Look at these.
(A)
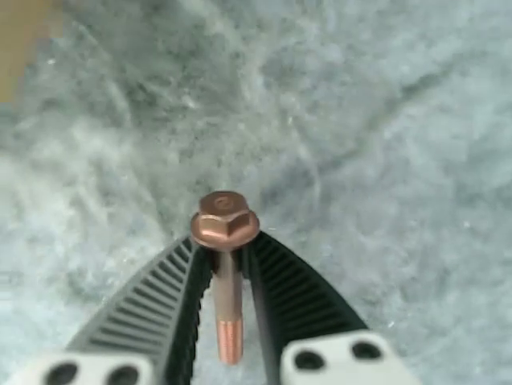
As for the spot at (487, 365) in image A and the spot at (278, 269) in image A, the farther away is the spot at (487, 365) in image A.
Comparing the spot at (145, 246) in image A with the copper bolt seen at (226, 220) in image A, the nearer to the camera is the copper bolt seen at (226, 220) in image A.
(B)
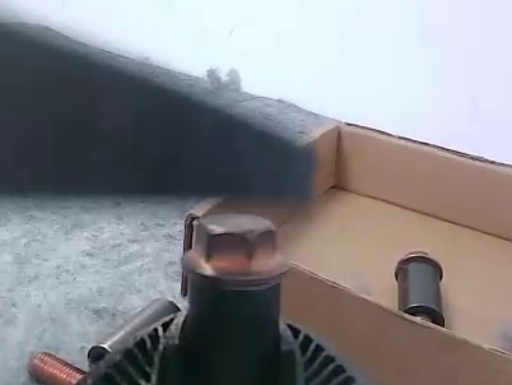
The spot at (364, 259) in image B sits 11.6 inches from the camera.
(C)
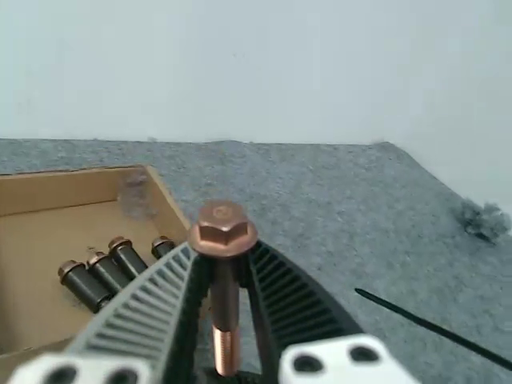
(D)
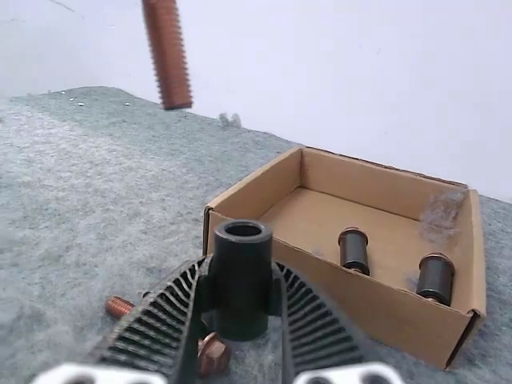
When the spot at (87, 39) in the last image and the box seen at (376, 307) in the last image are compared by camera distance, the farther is the spot at (87, 39) in the last image.
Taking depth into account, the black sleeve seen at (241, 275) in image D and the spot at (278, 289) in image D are 0.5 inches apart.
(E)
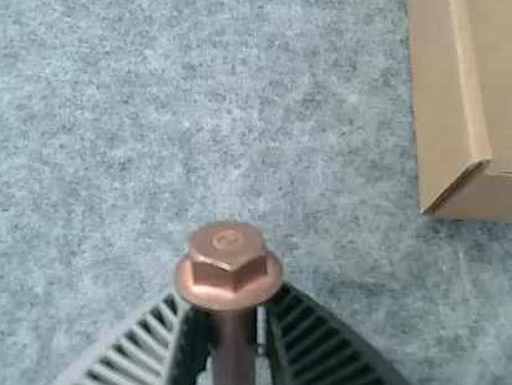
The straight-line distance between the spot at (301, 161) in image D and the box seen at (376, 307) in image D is 7.2 inches.
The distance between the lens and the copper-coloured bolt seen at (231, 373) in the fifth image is 4.8 inches.
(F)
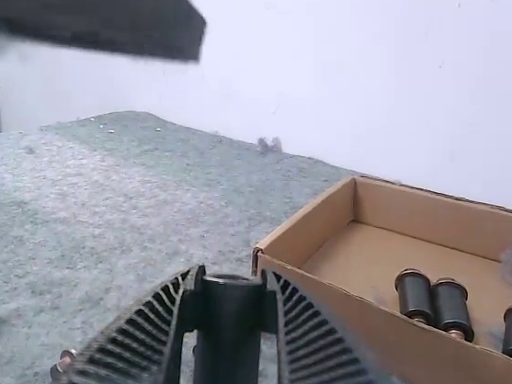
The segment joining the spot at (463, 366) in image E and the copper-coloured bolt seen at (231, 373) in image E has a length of 3.8 inches.
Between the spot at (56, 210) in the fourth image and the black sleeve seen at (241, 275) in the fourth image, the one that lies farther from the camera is the spot at (56, 210) in the fourth image.
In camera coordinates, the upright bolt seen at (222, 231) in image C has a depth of 4.4 inches.
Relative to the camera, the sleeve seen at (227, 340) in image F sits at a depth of 4.8 inches.
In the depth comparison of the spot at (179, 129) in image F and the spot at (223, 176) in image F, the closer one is the spot at (223, 176) in image F.
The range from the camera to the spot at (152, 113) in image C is 21.3 inches.
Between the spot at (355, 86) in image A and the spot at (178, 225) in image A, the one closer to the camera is the spot at (355, 86) in image A.
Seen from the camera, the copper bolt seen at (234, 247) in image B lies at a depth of 4.4 inches.
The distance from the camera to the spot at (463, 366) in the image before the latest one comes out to 7.1 inches.
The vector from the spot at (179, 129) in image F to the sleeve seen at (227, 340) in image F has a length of 21.0 inches.
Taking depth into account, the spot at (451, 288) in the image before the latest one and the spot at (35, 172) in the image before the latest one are 5.8 inches apart.
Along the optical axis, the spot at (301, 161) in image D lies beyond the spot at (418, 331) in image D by 6.5 inches.
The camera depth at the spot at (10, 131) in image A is 4.9 inches.
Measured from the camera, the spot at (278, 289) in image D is 4.5 inches away.
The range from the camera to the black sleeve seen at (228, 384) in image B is 4.5 inches.
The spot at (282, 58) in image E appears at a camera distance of 8.9 inches.
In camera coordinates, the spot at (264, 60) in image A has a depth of 4.5 inches.
